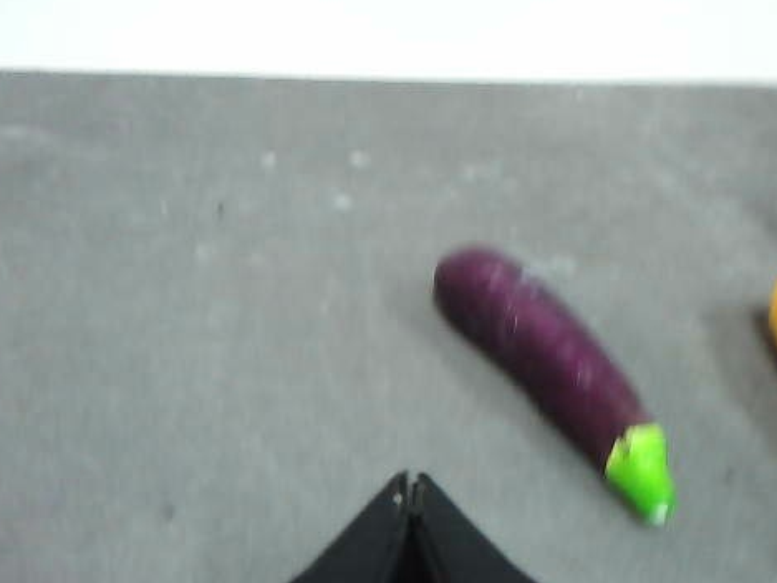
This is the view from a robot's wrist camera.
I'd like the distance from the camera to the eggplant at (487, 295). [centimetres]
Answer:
34.8 cm.
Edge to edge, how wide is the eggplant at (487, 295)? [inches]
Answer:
The eggplant at (487, 295): about 1.5 in.
